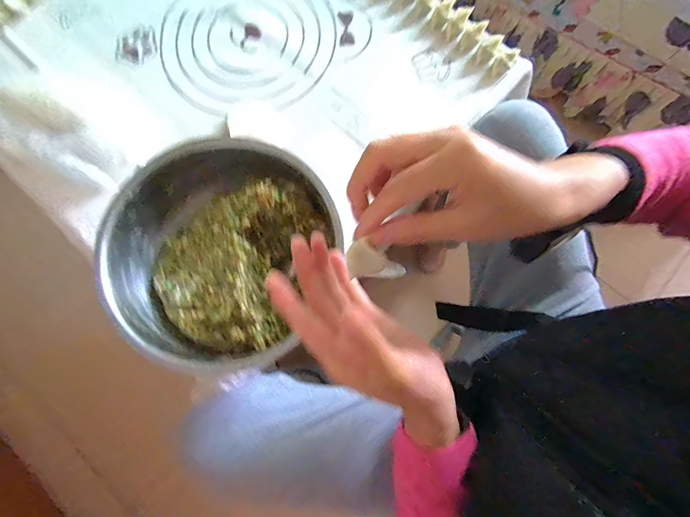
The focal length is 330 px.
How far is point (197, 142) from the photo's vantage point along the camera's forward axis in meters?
0.377

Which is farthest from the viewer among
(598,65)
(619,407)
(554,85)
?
(554,85)

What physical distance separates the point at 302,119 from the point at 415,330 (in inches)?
22.64

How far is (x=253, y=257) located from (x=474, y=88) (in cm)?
40.7

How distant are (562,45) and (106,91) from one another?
100.1cm

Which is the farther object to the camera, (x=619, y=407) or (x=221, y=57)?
(x=221, y=57)

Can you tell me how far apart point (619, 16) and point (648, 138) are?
64.6cm

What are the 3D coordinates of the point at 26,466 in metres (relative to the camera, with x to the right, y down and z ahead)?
(-0.806, 0.527, 0.839)

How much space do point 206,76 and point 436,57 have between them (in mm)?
351

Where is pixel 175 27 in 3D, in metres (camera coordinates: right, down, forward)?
(-0.265, -0.363, 0.521)

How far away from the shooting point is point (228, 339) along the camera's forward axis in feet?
1.231

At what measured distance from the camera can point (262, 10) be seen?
52.2 cm

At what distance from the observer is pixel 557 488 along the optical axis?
0.935ft

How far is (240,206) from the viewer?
395mm

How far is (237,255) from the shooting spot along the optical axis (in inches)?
15.27

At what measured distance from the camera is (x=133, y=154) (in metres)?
0.481

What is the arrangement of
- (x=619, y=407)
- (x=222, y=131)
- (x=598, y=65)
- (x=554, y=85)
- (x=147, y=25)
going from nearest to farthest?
(x=619, y=407) → (x=222, y=131) → (x=147, y=25) → (x=598, y=65) → (x=554, y=85)

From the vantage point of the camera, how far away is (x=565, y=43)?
0.820 metres

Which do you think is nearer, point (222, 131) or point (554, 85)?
point (222, 131)

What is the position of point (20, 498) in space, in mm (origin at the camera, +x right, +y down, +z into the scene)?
(-774, 572, 793)

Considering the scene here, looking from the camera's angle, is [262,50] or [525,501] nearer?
[525,501]

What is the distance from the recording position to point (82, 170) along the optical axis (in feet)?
1.307

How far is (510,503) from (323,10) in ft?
2.198
